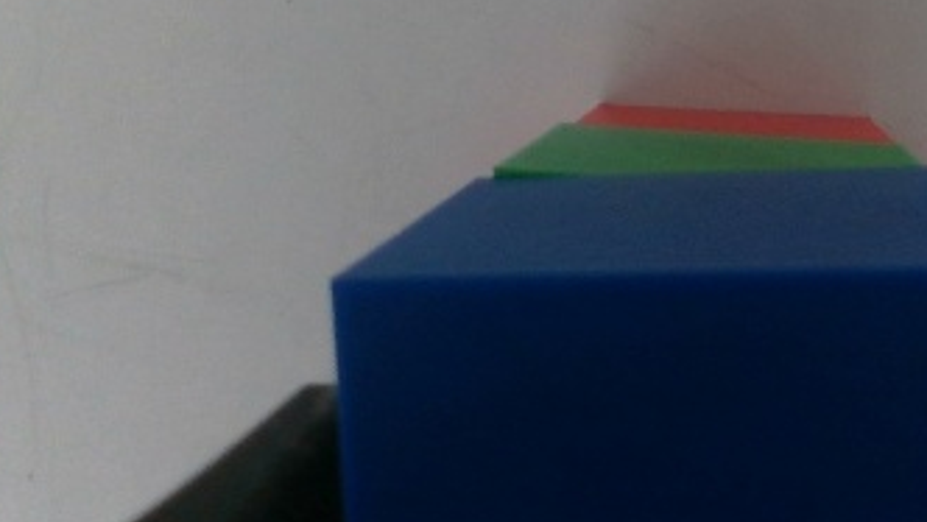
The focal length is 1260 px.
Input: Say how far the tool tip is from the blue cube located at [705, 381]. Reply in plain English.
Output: The gap from the gripper tips to the blue cube located at [705, 381] is around 34 mm.
